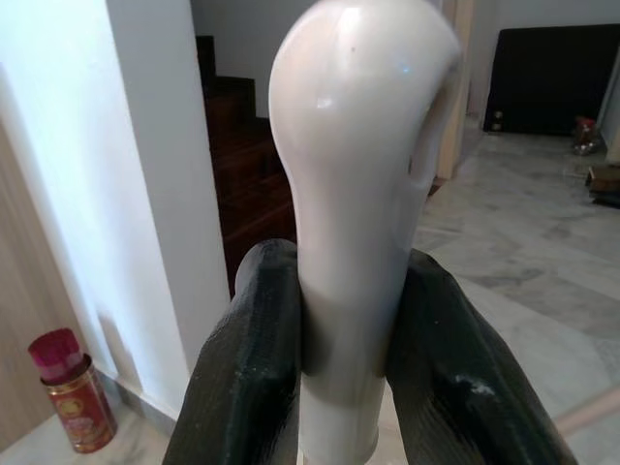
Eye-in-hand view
Quick one: the point at (74, 58) or the point at (312, 406), which is farther out from the camera?
[A] the point at (312, 406)
[B] the point at (74, 58)
Answer: [B]
Is the separation between the point at (292, 325) and the camera under 0.04 m?
[A] No
[B] Yes
Answer: [A]
Tell me how far into the scene the point at (195, 232) sits, measured from the camera.
[A] 0.76 m
[B] 0.37 m
Answer: [A]
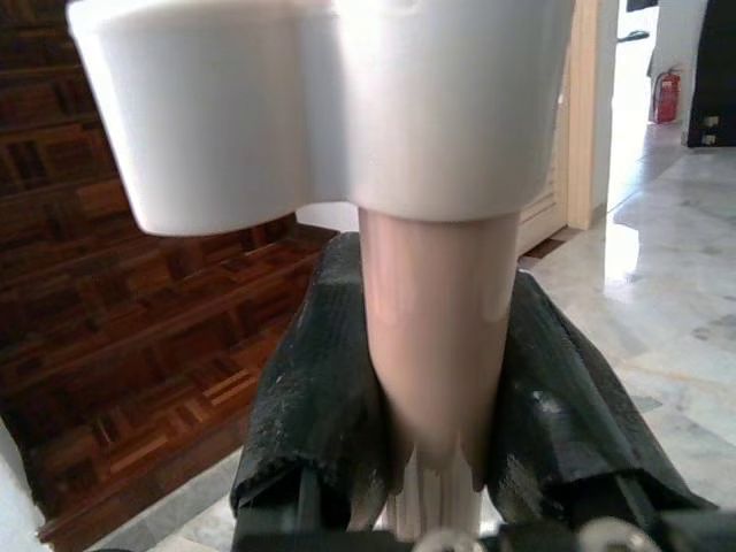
Quick one: the point at (393, 481) or the point at (695, 434), which is farther out from the camera?
[A] the point at (695, 434)
[B] the point at (393, 481)
Answer: [A]
Is the separation between the point at (495, 426) and the camera under 0.1 m?
[A] Yes
[B] No
Answer: [A]
Tell me how far into the scene the point at (250, 39) sits, measured from the camera.
[A] 0.16 m
[B] 0.11 m
[C] 0.07 m
[D] 0.05 m
Answer: [C]
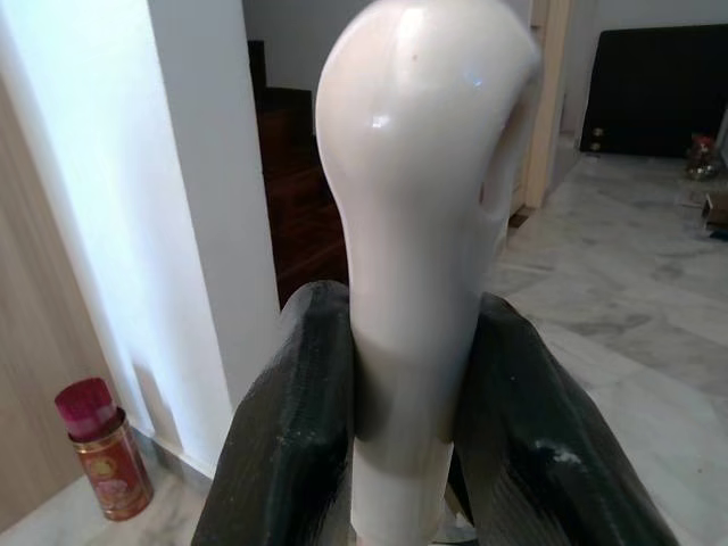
Quick one: the point at (216, 379) or the point at (132, 107), which is farther out from the camera?
[A] the point at (216, 379)
[B] the point at (132, 107)
Answer: [A]
Is the separation between the point at (491, 183) and the camera under 0.031 m?
[A] Yes
[B] No
Answer: [B]
Tell me how far into the scene the point at (65, 304) sits, measured from the camera.
[A] 0.97 m
[B] 0.48 m
Answer: [A]
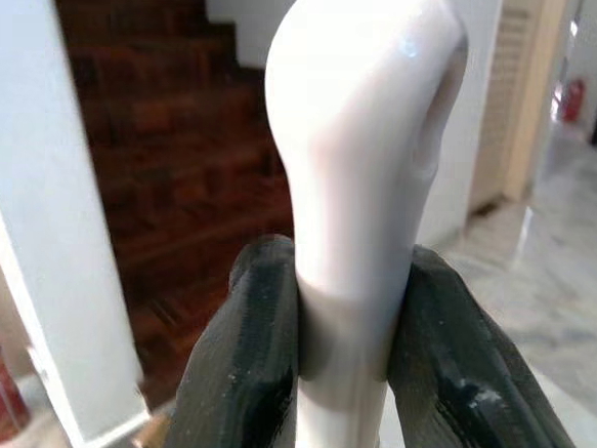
Quick one: the point at (126, 411) or the point at (5, 168), which is farther out from the camera?
[A] the point at (126, 411)
[B] the point at (5, 168)
Answer: [A]
Is the separation between the point at (386, 268) and the camera under 0.03 m?
[A] Yes
[B] No
Answer: [B]
Tell me how far into the scene the point at (403, 238) sits, measured from the camera.
[A] 0.26 m
[B] 0.03 m
[C] 0.07 m
[D] 0.13 m
Answer: [C]
